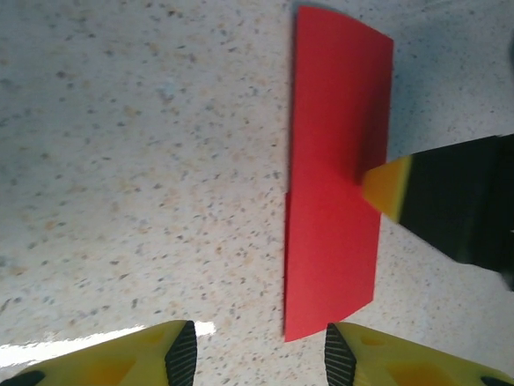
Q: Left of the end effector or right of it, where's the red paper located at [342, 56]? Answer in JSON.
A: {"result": "right"}
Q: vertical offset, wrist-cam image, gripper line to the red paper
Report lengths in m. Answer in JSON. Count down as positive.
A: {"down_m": -0.062}
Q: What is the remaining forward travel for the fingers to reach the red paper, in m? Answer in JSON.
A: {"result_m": 0.158}
